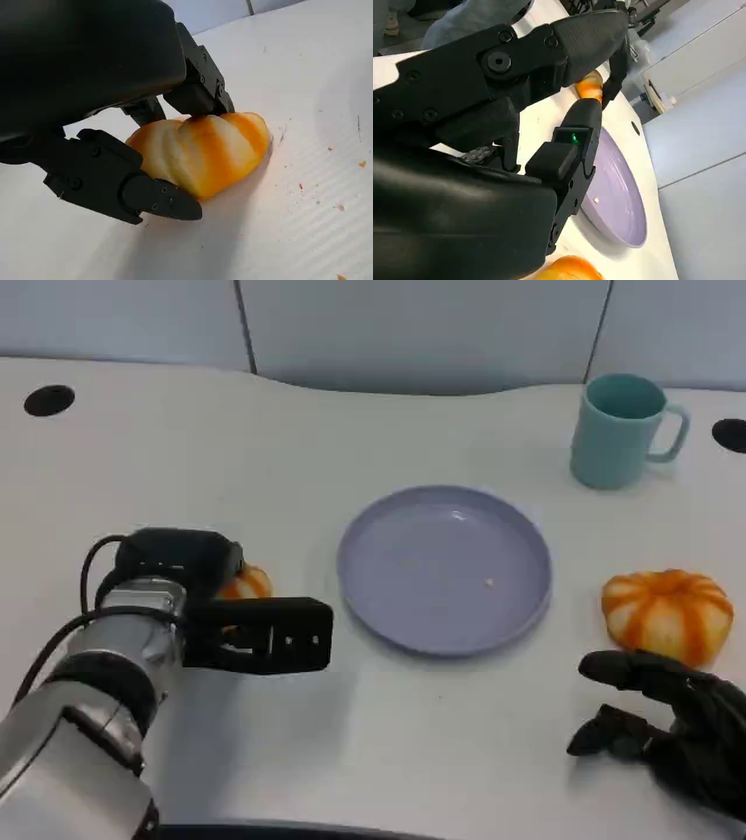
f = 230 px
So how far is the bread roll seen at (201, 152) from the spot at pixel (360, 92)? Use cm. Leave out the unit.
11.8
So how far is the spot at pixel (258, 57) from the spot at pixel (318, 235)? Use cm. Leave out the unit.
21.2
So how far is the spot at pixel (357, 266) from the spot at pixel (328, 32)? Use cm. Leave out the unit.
22.8
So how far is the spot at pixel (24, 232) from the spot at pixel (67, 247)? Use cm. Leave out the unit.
7.2
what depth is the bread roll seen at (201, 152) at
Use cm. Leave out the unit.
12.7
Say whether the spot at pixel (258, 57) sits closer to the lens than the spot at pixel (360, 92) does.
No.
